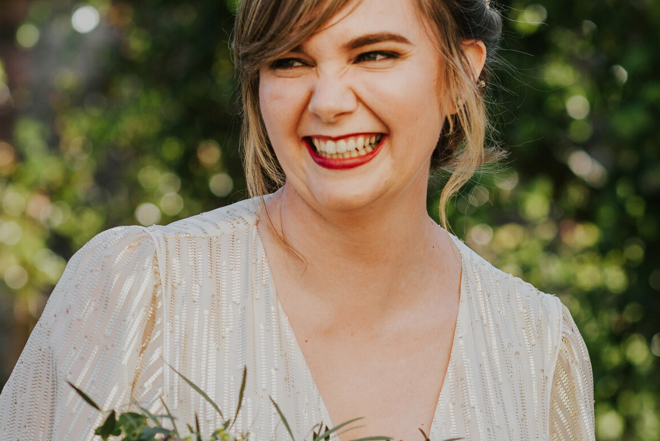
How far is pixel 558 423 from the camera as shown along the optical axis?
81.6 inches

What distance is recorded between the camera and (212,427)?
5.81ft

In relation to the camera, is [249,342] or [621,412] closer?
[249,342]

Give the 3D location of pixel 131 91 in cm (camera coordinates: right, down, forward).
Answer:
(-66, -42, 462)

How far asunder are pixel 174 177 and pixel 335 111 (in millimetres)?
2671

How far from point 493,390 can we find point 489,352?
2.6 inches

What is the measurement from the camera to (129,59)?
14.8 ft

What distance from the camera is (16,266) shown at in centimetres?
546

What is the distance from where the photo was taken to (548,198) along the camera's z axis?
3.87 meters

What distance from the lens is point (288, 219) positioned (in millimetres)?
1957

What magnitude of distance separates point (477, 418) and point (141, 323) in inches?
19.4

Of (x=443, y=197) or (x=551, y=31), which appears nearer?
(x=443, y=197)

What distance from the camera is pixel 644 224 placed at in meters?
3.78

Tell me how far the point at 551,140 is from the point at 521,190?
0.57 ft

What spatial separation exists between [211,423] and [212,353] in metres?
0.10

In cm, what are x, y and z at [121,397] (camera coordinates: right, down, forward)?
(-26, 22, 173)

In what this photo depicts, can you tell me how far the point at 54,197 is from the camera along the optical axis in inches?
201

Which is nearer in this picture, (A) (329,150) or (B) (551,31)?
(A) (329,150)

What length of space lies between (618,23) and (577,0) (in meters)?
0.13

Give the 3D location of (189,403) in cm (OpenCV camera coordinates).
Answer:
(-18, 24, 178)

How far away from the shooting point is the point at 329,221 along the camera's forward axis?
1911 millimetres
